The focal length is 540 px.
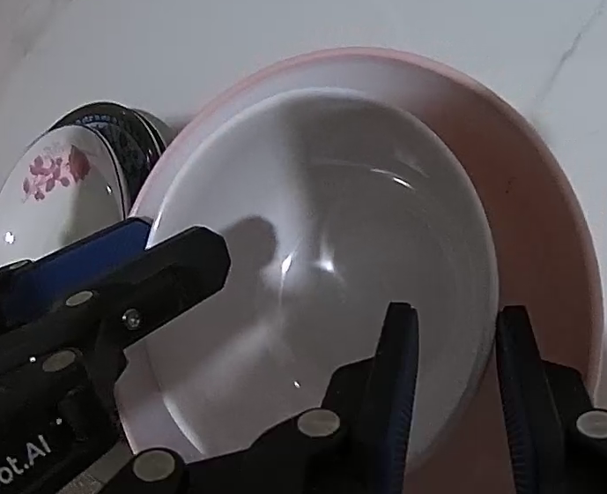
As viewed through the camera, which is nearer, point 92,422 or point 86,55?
point 92,422

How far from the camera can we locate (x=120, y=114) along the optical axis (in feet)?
0.945

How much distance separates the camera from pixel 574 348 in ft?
0.335

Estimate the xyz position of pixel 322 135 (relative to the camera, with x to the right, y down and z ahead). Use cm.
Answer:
(0.5, -3.3, 16.1)

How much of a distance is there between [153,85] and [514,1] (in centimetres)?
22.4

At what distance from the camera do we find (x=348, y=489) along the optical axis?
0.246ft

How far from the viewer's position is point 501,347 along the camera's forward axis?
0.333 feet

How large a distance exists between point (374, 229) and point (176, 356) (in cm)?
7.7

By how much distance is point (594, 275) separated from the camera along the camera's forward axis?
101 mm

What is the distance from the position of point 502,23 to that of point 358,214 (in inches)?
4.51

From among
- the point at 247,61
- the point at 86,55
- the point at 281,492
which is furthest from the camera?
the point at 86,55

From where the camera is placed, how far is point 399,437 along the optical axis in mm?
83

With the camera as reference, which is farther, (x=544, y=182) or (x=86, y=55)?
(x=86, y=55)

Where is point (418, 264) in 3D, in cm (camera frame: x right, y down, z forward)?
(3.5, 0.5, 16.2)

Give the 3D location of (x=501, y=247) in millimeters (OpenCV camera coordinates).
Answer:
(46, 1, 121)

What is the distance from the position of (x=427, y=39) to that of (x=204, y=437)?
188mm

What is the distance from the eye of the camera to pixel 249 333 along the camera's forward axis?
0.605 feet

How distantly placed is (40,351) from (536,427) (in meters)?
0.091

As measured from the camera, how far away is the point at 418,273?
0.161 meters

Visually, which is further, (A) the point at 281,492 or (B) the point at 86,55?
(B) the point at 86,55

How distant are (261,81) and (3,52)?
0.502 m

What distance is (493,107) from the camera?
0.119m

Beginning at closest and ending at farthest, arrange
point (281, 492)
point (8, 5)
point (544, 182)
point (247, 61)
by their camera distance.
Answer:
1. point (281, 492)
2. point (544, 182)
3. point (247, 61)
4. point (8, 5)
